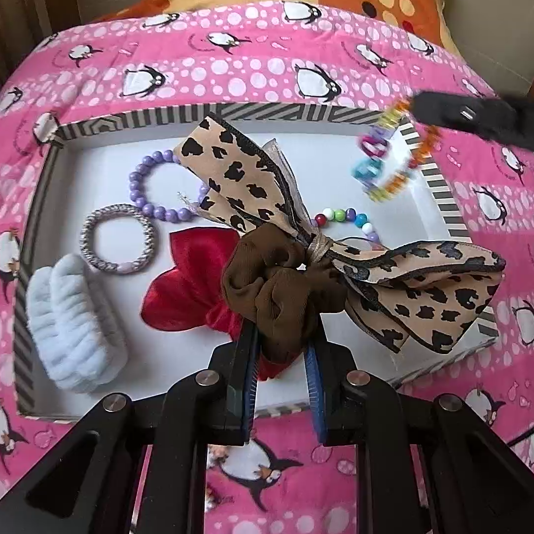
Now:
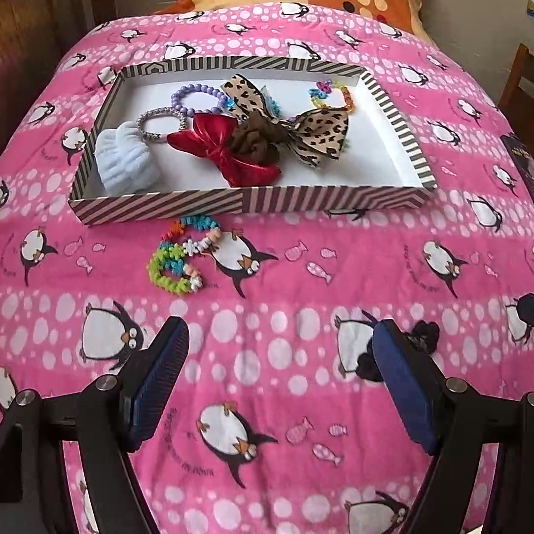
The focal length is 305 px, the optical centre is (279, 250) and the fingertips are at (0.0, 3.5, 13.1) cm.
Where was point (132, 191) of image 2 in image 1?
[94, 389]
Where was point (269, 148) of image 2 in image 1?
[308, 312]
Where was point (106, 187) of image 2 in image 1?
[60, 387]
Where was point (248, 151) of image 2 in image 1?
[268, 315]
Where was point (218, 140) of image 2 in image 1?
[215, 290]
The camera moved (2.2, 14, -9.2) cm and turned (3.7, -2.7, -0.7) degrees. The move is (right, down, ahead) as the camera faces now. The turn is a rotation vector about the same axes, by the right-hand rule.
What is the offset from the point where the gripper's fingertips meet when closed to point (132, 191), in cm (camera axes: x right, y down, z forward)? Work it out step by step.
Match in image 1: (94, 389)
Lens distortion: too large to triangulate
Estimated depth: about 23.6 cm
Right of the camera: about -12.6 cm
Down from the camera: about -5.1 cm
From the fingertips = (right, down, depth) - fingertips = (-12.6, -5.1, 23.6) - (0.0, 3.5, 13.1) = (-12.6, -8.6, 10.5) cm
Between the fingers? no
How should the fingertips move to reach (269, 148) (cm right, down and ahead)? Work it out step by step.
Match in image 1: (308, 312)
Lens distortion: small
Corrected for the turn = (308, 312) rotated by (-3.7, 2.7, 0.7) degrees = (322, 334)
Disparity in y = 334 - 148 = 186 px
Pixels from centre = 334 - 250 = 84 px
Depth = (focal length * move down - pixels from centre * move ahead) / disparity = (305 * 14 - 84 * (-9.2)) / 186 = (4270 - (-772.8)) / 186 = 5042.8 / 186 = 27.1 cm
Right of the camera: about -0.9 cm
Down from the camera: about -9.4 cm
From the fingertips = (right, down, depth) - fingertips = (-0.9, -9.4, 27.1) - (0.0, 3.5, 13.1) = (-0.9, -12.9, 14.0) cm
Between the fingers? no
